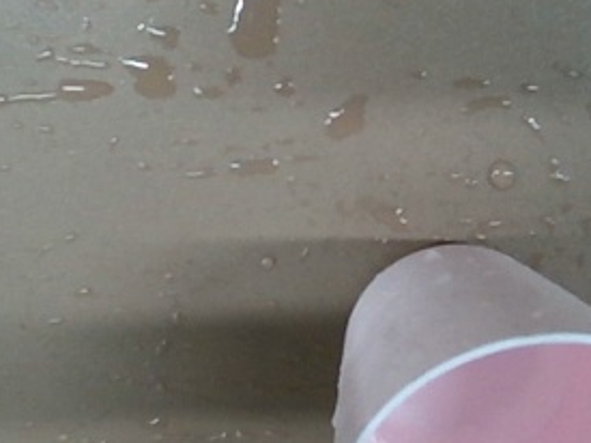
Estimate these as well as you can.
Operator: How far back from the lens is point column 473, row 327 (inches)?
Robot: about 6.1 in
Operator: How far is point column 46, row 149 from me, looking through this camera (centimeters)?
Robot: about 21.5 cm
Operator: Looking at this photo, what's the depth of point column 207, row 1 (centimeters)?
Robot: about 20.6 cm
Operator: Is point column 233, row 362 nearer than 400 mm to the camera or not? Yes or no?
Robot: yes
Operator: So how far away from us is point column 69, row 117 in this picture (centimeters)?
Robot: about 21.3 cm
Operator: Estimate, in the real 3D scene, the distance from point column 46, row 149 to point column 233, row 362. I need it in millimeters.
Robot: about 77 mm
